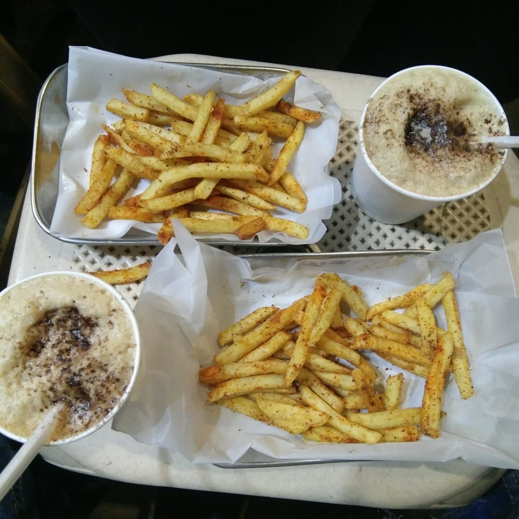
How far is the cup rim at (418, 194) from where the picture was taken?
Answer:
0.366 m
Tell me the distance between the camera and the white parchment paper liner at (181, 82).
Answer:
0.435 m
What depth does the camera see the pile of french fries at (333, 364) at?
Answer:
0.385 m
